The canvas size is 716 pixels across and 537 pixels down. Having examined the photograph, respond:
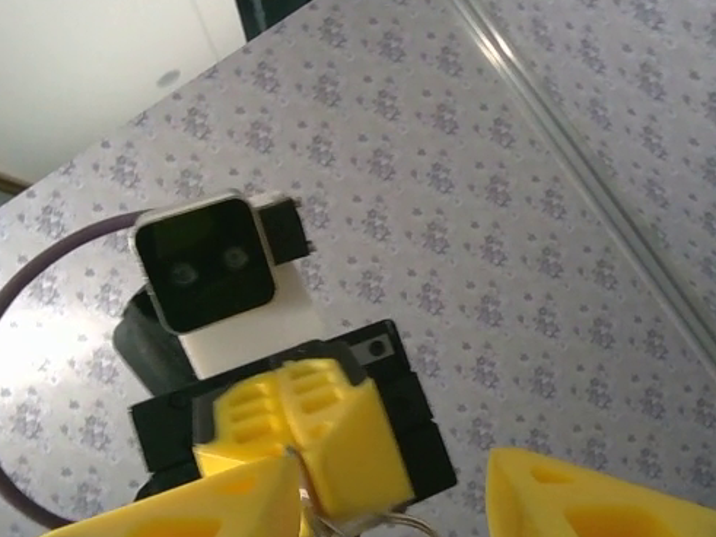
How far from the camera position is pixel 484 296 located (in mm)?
813

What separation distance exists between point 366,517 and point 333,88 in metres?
0.750

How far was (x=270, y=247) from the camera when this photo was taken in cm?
21.3

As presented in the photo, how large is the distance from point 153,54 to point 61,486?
2492 mm

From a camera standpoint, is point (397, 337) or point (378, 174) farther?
point (378, 174)

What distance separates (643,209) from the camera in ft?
2.574

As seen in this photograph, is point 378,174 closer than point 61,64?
Yes

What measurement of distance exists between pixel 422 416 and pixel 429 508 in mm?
641

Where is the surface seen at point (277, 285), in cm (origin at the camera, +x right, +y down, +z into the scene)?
(-3.0, 0.6, 21.6)

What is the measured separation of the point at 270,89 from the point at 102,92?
7.633 ft

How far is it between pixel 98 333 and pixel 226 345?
630 millimetres

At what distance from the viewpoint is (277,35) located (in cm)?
81.2

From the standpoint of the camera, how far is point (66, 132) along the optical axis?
285.2 cm

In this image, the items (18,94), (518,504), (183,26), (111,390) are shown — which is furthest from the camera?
(183,26)

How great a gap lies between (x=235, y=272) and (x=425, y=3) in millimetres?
750

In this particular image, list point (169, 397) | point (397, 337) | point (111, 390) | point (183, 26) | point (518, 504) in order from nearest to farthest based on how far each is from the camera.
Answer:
point (518, 504), point (169, 397), point (397, 337), point (111, 390), point (183, 26)

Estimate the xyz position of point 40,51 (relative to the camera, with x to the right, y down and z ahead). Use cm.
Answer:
(-125.3, -85.5, 227.9)

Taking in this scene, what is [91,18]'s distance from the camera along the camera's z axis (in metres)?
2.301

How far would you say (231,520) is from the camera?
7.1 centimetres

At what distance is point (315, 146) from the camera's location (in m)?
0.809

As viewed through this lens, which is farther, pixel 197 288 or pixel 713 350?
pixel 713 350

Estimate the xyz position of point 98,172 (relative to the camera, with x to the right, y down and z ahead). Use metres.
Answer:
(-0.351, -0.130, 0.783)

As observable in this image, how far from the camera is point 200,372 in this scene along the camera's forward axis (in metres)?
0.218
